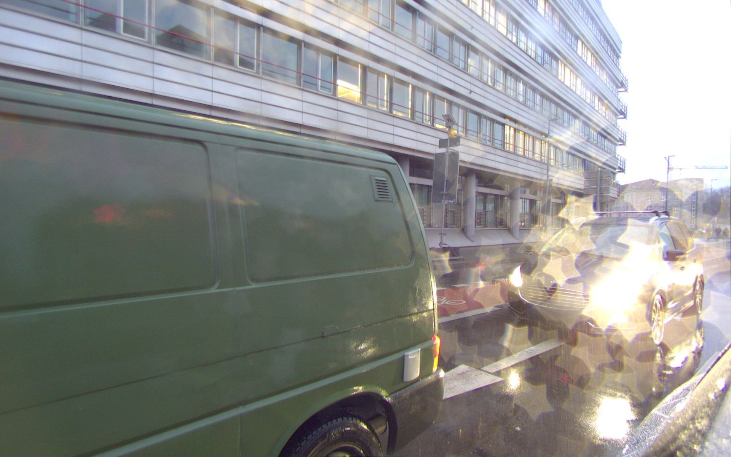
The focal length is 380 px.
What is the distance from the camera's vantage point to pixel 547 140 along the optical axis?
90.8ft

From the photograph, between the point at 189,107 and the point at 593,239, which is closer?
the point at 189,107

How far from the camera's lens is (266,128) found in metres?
1.64

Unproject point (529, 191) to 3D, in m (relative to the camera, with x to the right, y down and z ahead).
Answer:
(12.71, -2.35, 28.53)

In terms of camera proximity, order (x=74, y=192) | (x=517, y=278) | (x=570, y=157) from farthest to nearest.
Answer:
(x=570, y=157)
(x=517, y=278)
(x=74, y=192)

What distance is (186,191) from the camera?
4.39 ft

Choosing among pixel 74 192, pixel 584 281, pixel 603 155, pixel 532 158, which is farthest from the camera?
pixel 603 155

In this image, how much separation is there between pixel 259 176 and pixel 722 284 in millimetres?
13457

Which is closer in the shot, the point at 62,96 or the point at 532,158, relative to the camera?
the point at 62,96

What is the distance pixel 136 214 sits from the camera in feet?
3.70

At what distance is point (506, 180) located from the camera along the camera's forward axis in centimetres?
2575

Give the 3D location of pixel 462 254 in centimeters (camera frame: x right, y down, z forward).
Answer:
(472, 133, 1744)

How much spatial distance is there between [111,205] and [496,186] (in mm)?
25558

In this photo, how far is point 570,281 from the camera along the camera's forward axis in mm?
4896

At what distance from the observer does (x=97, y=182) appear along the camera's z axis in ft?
3.86

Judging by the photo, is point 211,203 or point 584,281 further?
point 584,281

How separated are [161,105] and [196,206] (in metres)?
0.43

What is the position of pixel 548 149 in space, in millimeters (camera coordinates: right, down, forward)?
(14016, -5342, 28140)

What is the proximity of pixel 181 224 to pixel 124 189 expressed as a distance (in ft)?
0.74

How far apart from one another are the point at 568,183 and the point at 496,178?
10172 mm

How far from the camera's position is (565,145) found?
2991 cm

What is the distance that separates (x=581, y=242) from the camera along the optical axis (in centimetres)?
711

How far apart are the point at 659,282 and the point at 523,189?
81.1 ft
